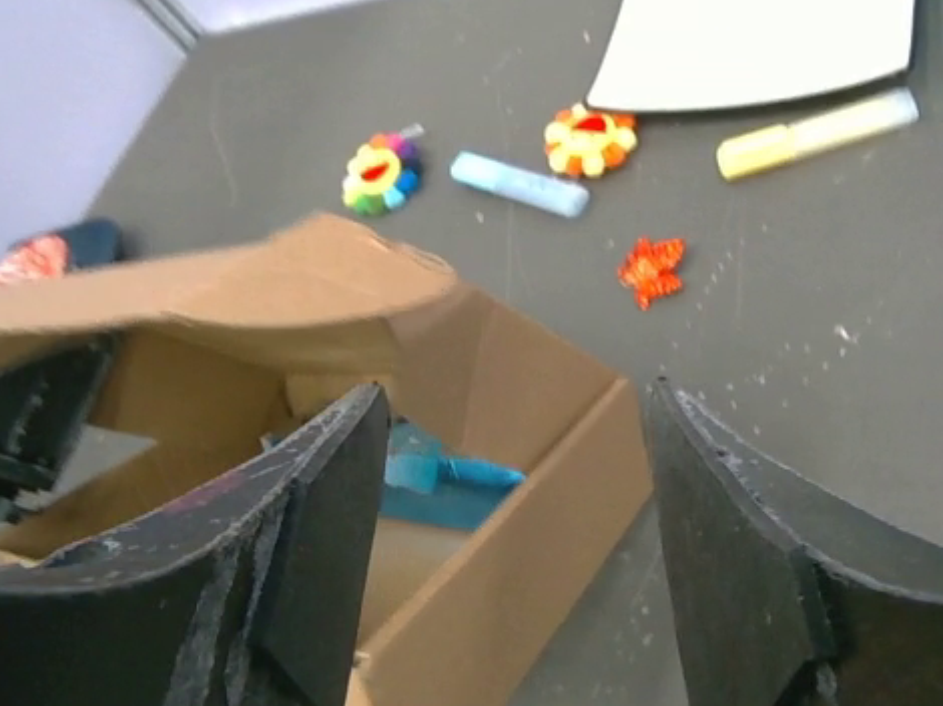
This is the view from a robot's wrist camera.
**Question:** How far is it from the fingertips to the cardboard at <209, 356>? (in mm) Reply in plain English.
**Answer:** I'd put it at 350 millimeters.

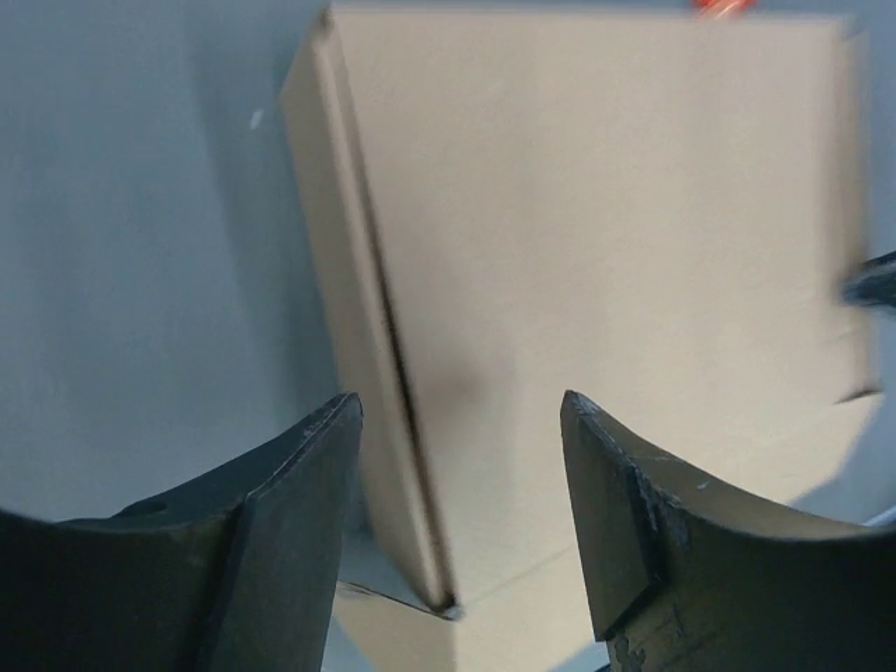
**Question:** How far is it from the fingertips to the cardboard at <602, 203>? (in mm) Reply in plain English.
**Answer:** I'd put it at 95 millimeters.

